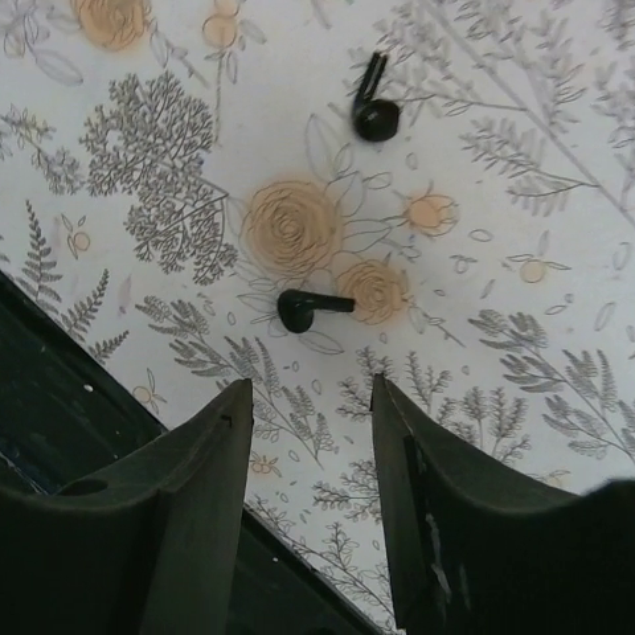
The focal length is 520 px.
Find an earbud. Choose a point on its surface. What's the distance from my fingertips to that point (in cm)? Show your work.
Where the fingertips would meet: at (311, 390), depth ≈ 14.9 cm
Earbud: at (373, 115), depth ≈ 18.5 cm
Ahead = object depth - fingertip depth = 18.5 - 14.9 = 3.6 cm
Right of the fingertips ≈ 2.2 cm
Down from the fingertips ≈ -9.3 cm
Total distance = √(ahead² + right² + down²) = √(3.6² + 2.2² + (-9.3)²) = 10.2 cm
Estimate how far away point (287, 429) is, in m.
0.237
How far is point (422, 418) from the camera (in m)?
0.111
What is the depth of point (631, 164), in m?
0.191
